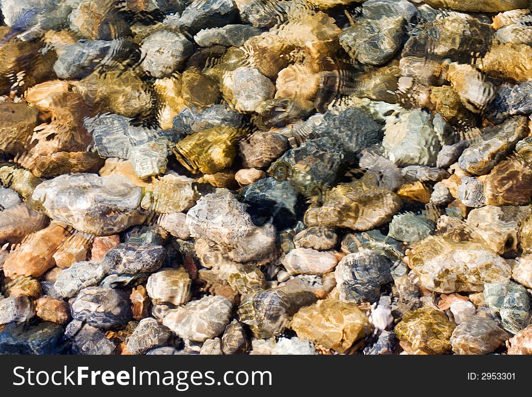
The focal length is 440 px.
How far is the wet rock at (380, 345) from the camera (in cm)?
249.2
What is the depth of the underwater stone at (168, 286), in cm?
281.8
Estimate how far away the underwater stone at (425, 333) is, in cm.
248.4
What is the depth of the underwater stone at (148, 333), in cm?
262.1
